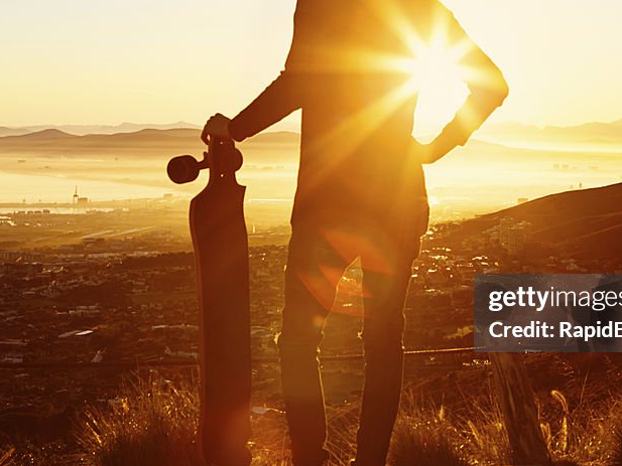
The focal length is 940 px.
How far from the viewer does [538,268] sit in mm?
33260

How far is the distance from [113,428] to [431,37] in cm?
218

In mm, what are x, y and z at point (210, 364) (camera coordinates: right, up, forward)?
(-381, -501, 3632)

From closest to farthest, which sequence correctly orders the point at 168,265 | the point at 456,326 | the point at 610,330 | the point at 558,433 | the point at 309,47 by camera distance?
the point at 309,47
the point at 558,433
the point at 610,330
the point at 456,326
the point at 168,265

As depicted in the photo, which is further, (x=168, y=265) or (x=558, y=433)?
(x=168, y=265)

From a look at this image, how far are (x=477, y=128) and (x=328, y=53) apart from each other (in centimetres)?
61

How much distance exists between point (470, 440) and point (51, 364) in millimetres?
2073

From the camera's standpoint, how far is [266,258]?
133ft

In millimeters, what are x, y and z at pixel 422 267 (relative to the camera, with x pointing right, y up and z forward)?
(4126, -1264, 34560)

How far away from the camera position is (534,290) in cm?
2305

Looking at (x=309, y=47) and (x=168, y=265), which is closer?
(x=309, y=47)

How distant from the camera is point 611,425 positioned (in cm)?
462

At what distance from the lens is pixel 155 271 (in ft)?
163

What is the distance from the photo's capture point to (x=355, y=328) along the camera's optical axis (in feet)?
74.8

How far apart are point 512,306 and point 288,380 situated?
19910mm

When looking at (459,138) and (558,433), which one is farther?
(558,433)

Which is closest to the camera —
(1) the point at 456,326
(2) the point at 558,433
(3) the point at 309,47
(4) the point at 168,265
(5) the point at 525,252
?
(3) the point at 309,47

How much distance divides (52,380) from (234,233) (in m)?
18.3

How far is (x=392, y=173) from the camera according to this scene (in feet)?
11.0

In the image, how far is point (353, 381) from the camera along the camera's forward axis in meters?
15.9

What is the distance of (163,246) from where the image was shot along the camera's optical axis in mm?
70259

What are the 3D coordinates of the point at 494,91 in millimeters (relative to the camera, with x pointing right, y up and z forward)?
(661, 512, 3342)

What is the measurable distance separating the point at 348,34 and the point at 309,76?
199mm
